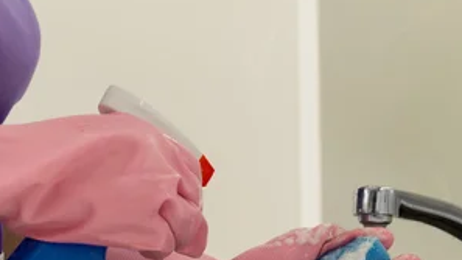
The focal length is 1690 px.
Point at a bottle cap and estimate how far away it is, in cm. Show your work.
Pixel: (156, 119)
Edge pixels: (106, 89), (215, 170)
Size in the image = √((215 − 106)² + (170 − 89)²) = 136 px
Physical size ≈ 9.7 cm
Depth = focal length × physical size / size in the image = 1690 × 9.7 / 136 = 120.5 cm
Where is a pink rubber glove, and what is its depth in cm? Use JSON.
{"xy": [33, 182], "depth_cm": 106.4}
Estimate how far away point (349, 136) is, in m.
1.88
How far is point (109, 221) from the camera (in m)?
1.07
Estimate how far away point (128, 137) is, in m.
1.08
